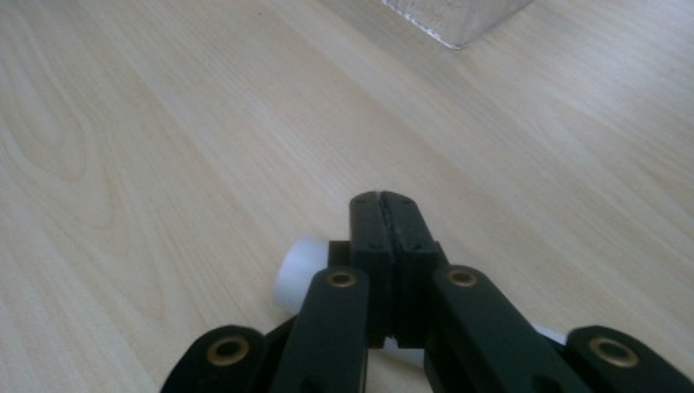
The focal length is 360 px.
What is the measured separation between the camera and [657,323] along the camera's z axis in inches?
5.02

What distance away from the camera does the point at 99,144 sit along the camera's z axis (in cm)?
16.0

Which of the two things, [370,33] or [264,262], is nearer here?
[264,262]

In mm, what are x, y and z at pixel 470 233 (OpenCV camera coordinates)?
(50, 14, 142)

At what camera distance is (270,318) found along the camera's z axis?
12.8cm

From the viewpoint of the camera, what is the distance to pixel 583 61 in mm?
184

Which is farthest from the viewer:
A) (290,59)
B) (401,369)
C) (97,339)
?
(290,59)

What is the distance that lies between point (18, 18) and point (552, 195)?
11.54 inches

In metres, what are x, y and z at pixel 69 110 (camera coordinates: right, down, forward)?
(-0.133, -0.042, 0.170)

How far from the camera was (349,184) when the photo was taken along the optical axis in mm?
152

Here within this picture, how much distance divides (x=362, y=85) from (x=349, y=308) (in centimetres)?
13.6

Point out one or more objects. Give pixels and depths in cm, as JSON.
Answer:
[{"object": "white tube", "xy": [300, 271], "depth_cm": 9.6}]

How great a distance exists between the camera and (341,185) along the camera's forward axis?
0.497 feet

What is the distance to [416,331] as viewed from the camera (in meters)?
0.08

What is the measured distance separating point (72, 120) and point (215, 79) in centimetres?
6.9

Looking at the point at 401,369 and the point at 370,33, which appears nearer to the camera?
the point at 401,369

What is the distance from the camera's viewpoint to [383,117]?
168 millimetres

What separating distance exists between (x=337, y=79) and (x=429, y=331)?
137 millimetres
